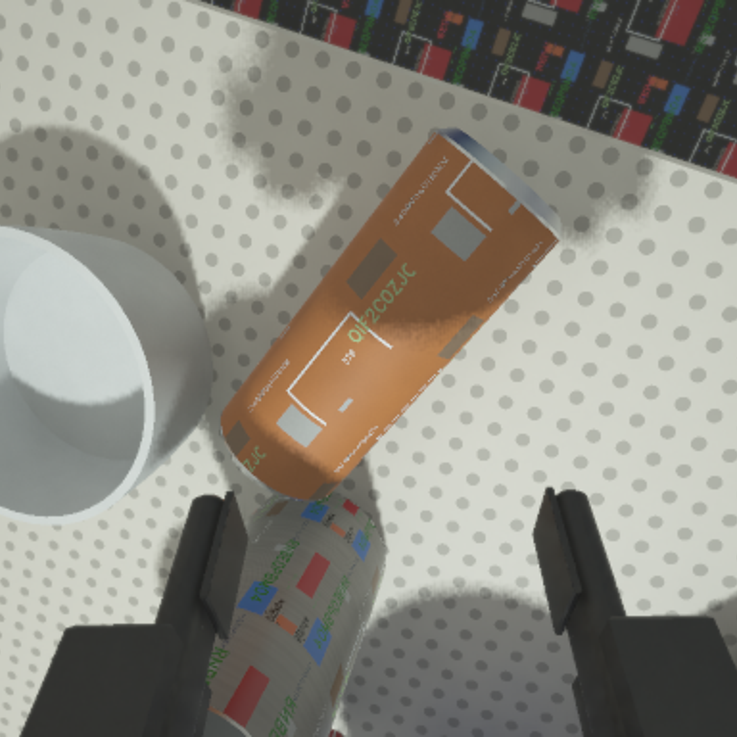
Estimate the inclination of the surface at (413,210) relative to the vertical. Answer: Approximately 58°
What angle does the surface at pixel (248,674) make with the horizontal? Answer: Approximately 90°
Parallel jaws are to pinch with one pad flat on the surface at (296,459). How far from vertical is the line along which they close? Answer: Approximately 18°
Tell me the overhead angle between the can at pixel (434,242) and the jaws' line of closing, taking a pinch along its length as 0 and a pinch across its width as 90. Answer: Approximately 50°
